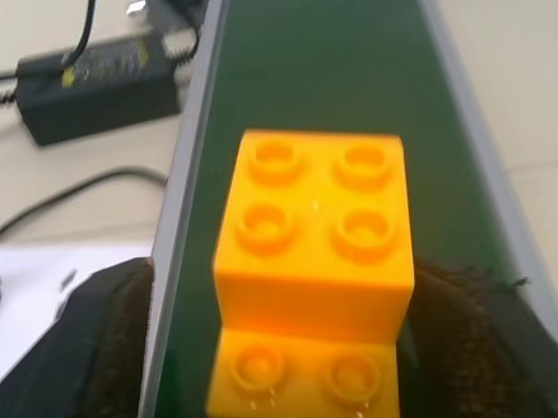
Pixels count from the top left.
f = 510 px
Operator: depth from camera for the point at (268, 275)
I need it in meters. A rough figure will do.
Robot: 0.09 meters
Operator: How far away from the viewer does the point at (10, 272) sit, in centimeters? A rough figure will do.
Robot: 19 centimeters
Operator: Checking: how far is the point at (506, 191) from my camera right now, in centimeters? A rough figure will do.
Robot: 14 centimeters
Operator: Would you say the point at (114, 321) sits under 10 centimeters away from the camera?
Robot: Yes
